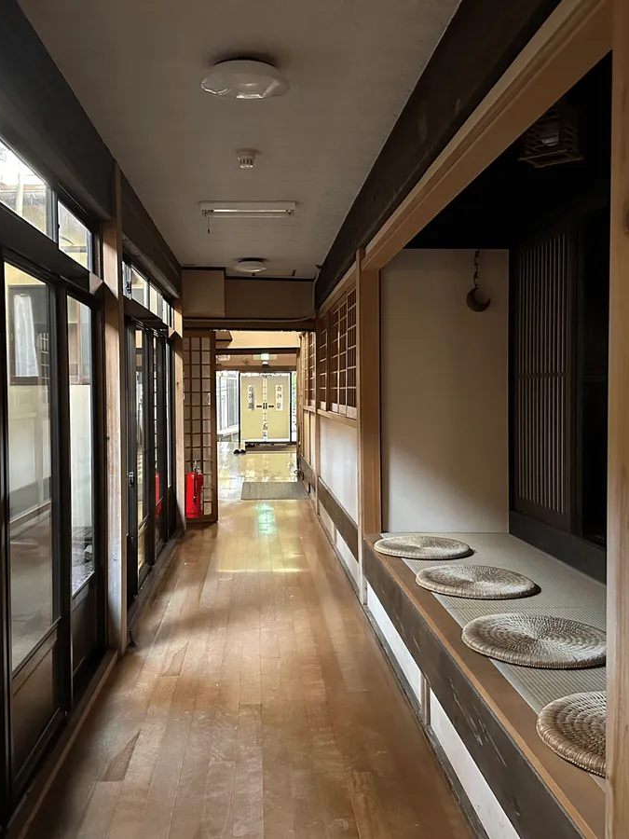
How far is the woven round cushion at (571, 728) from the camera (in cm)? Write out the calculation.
Edges: (602, 690), (602, 777)
Real span ≈ 21.1 cm
Span in the image = 777 − 690 = 87 px
Focal length ≈ 700 px
Depth = focal length × real span ÷ span in the image = 700 × 21.1 ÷ 87 = 169.8 cm
